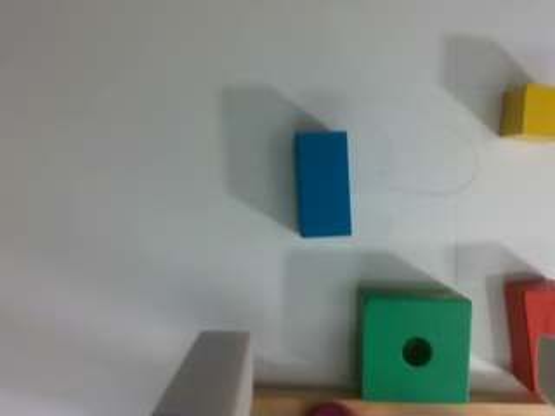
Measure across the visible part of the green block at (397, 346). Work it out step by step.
True size ~ 6.1 cm
Edge pixels: (358, 346), (469, 346)
Size in the image = 469 - 358 = 111 px
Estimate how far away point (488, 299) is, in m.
0.330
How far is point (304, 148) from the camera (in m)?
0.298
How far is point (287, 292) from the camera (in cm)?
32.9
